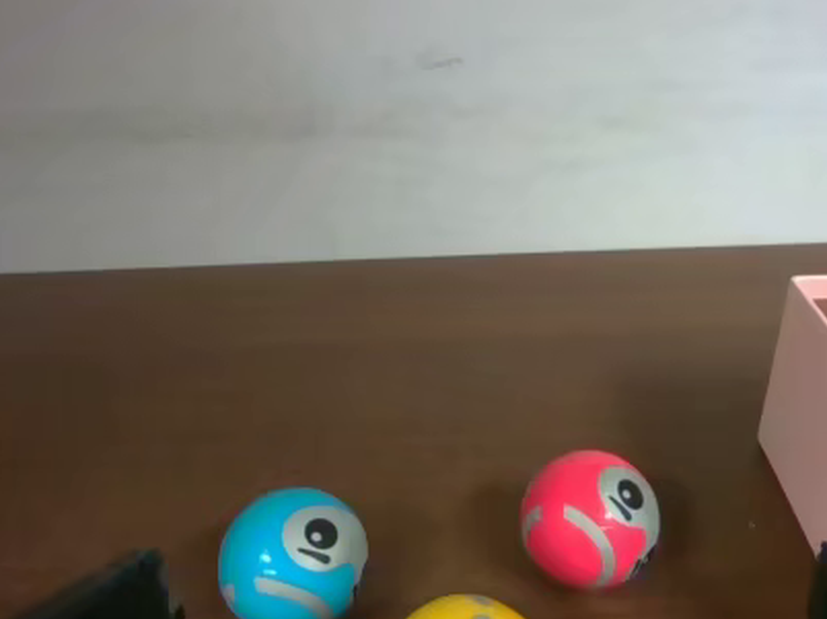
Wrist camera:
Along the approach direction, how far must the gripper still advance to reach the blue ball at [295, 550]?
12.0 cm
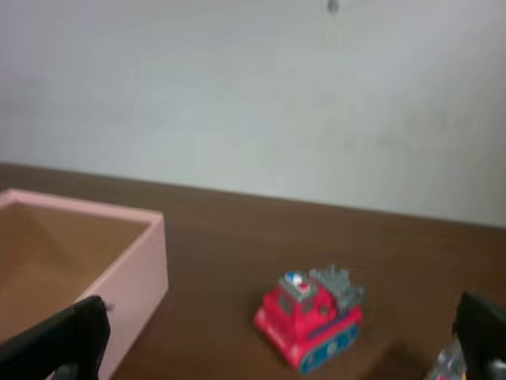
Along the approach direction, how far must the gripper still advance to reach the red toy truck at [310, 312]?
16.5 cm
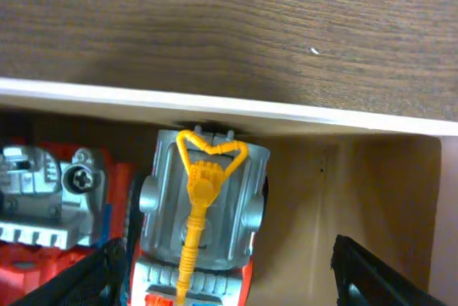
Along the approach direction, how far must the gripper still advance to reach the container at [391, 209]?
1.3 cm
